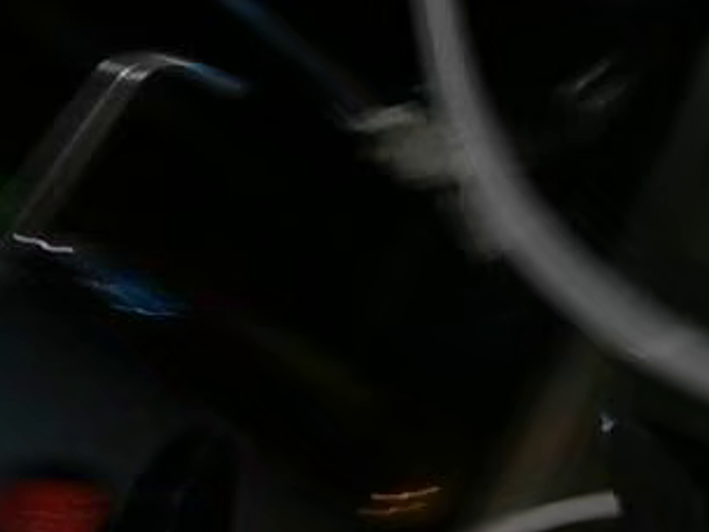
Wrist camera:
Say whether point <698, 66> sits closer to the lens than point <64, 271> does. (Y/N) N
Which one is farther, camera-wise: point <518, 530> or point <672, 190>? point <672, 190>
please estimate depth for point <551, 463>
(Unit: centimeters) roughly 44.2 centimeters
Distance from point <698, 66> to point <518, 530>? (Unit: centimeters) roughly 28.1 centimeters
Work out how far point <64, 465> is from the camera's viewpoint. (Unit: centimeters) roughly 33.8 centimeters
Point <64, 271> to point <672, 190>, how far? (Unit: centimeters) roughly 30.6 centimeters
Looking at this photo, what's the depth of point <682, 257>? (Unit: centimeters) roughly 47.6 centimeters
